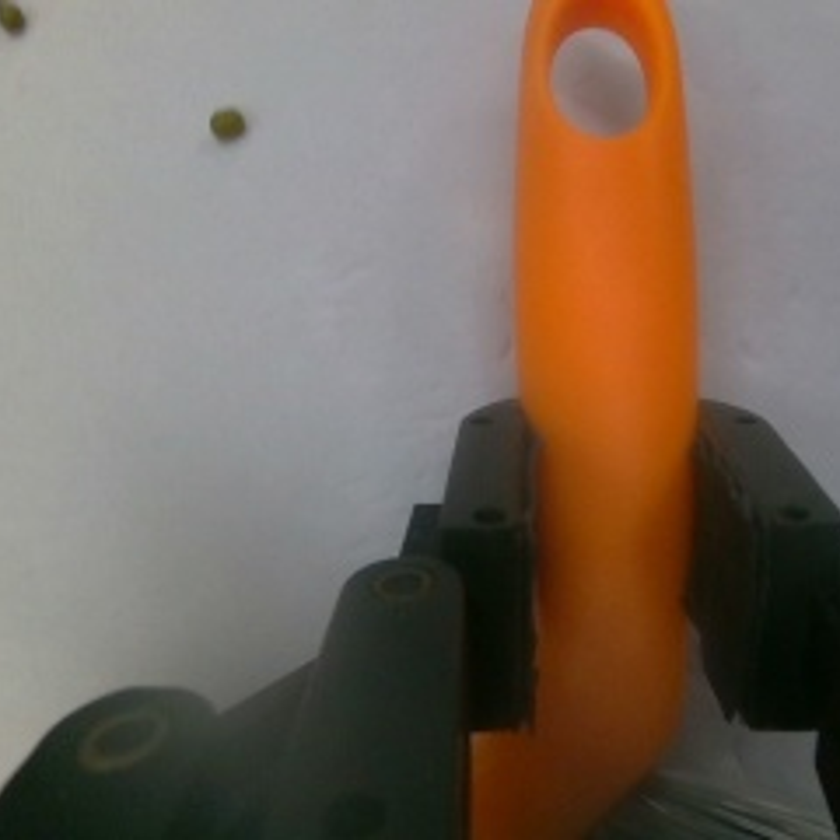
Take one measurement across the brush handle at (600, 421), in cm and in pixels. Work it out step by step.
True span ≈ 1.9 cm
Endpoints: (529, 417), (693, 428)
Apparent span = √((693 - 529)² + (428 - 417)²) = 164 px
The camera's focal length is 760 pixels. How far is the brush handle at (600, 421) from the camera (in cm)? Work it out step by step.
Distance = focal length × true span / apparent span = 760 × 1.9 / 164 = 8.8 cm
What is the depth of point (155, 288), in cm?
12.4
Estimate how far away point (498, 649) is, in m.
0.073
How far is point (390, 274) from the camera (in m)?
0.123
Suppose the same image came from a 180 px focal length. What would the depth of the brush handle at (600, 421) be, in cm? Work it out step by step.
Distance = focal length × true span / apparent span = 180 × 1.9 / 164 = 2.1 cm
